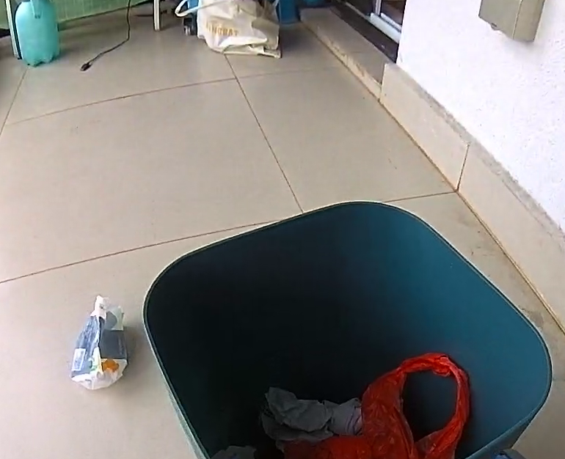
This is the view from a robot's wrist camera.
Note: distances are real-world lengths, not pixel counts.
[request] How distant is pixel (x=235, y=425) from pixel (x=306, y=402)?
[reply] 2.7 inches
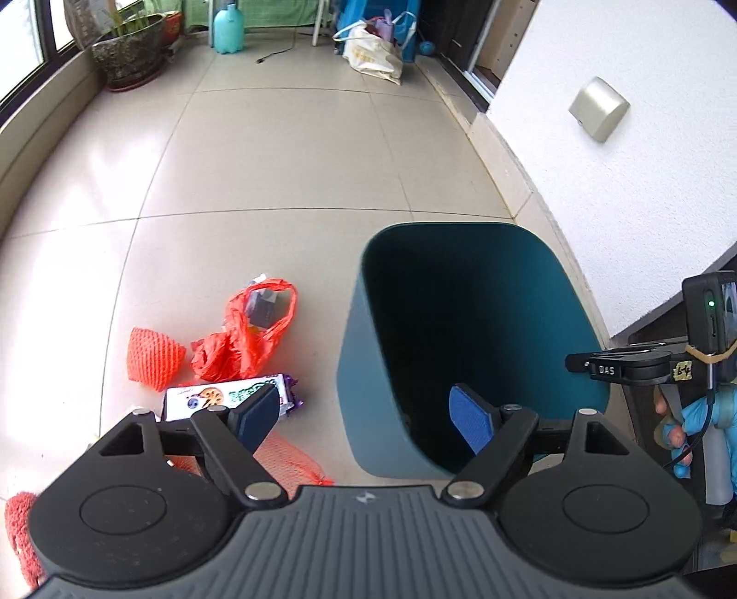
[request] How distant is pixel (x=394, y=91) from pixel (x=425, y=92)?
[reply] 5.2 inches
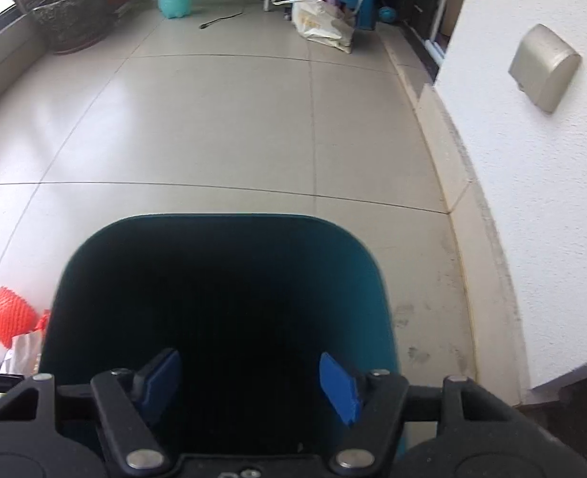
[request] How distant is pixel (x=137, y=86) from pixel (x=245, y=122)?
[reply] 14.0 inches
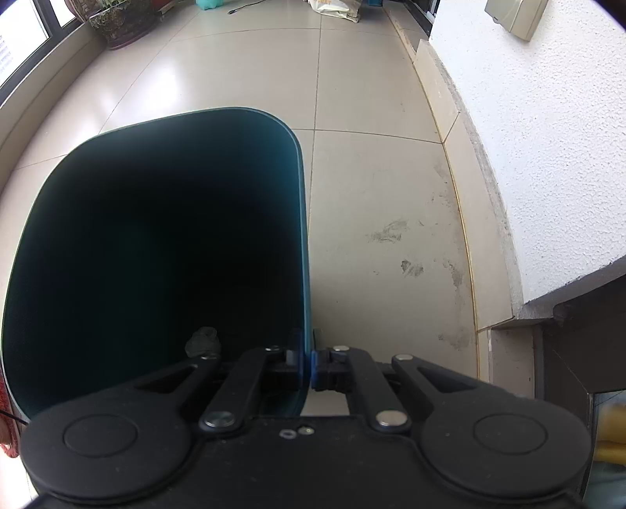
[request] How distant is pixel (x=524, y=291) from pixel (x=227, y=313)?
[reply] 15.2 inches
